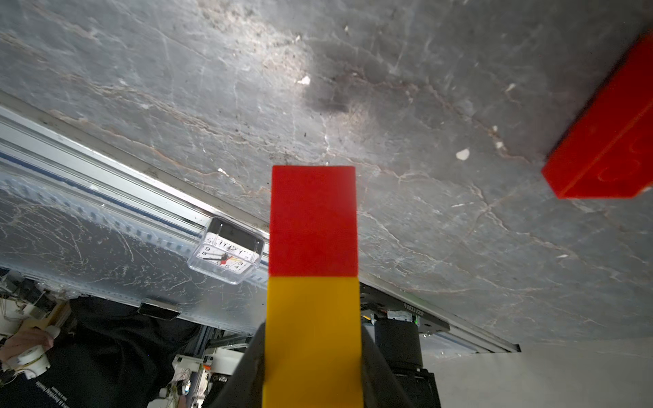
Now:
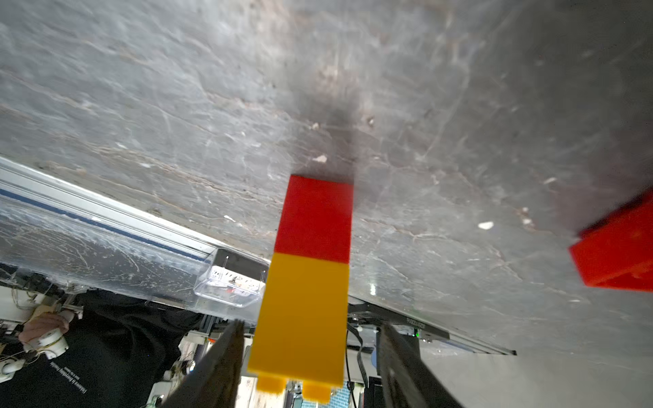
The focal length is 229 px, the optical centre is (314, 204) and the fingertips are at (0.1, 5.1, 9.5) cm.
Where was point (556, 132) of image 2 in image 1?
[505, 25]
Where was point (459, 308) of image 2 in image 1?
[453, 281]
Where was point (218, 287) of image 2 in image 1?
[211, 260]
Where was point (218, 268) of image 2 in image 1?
[211, 235]
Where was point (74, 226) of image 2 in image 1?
[72, 198]
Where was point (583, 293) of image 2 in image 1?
[568, 244]
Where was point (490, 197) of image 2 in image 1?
[461, 115]
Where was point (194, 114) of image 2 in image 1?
[190, 35]
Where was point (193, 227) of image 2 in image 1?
[188, 190]
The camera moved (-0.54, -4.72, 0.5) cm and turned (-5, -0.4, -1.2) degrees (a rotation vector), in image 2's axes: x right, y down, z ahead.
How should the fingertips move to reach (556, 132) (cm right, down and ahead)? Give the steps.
Match in image 1: (505, 25)
Lens distortion: small
Corrected for the turn = (505, 25) rotated by (5, 0.4, 1.2) degrees = (527, -6)
Disparity in y = -6 - 132 = -138 px
Pixels from centre = -6 - 204 = -210 px
Depth = (focal length · move down - pixels from centre · move ahead) / disparity = (229 · (-4.72) - (-210) · 0.5) / (-138) = (-1080.88 - (-105)) / (-138) = -975.88 / (-138) = 7.1 cm
Right of the camera = (x - centre x) · depth / focal length = (556 - 314) · 7.1 / 229 = 7.5 cm
Down from the camera = (y - centre y) · depth / focal length = (132 - 204) · 7.1 / 229 = -2.2 cm
Offset = (right, down, depth) - fingertips = (7.5, -2.2, 7.1) - (0.1, 5.1, 9.5) = (7.4, -7.3, -2.4) cm
Would closing now pinch that exact spot? no
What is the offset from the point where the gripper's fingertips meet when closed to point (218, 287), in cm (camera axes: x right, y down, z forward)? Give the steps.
Match in image 1: (211, 260)
Lens distortion: small
Corrected for the turn = (211, 260) rotated by (5, 0.4, 1.2) degrees = (214, 237)
Disparity in y = 237 - 287 = -50 px
Pixels from centre = 237 - 204 = 33 px
Depth = (focal length · move down - pixels from centre · move ahead) / disparity = (229 · (-4.72) - 33 · 0.5) / (-50) = (-1080.88 - 16.5) / (-50) = -1097.38 / (-50) = 21.9 cm
Right of the camera ≈ -9.3 cm
Down from the camera ≈ 7.4 cm
Offset = (right, down, depth) - fingertips = (-9.3, 7.4, 21.9) - (0.1, 5.1, 9.5) = (-9.4, 2.3, 12.4) cm
Would closing now pinch that exact spot? no
